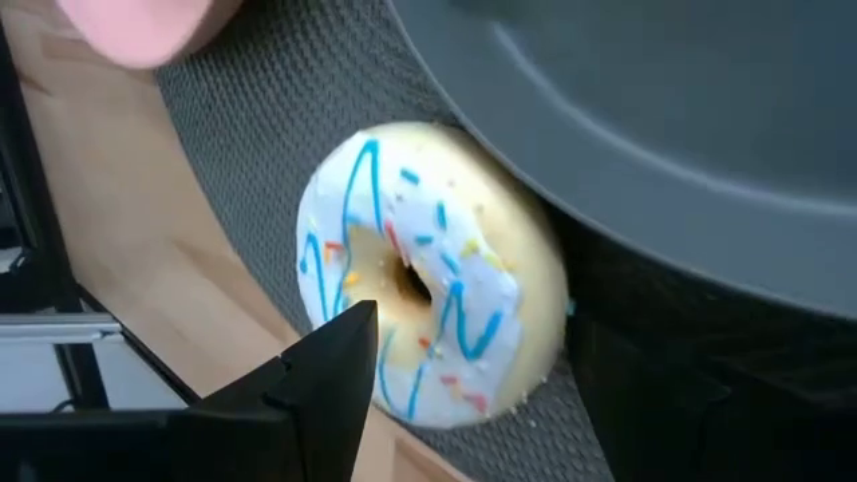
fingertips to the donut at (426,240) (centimetres) = 2.5
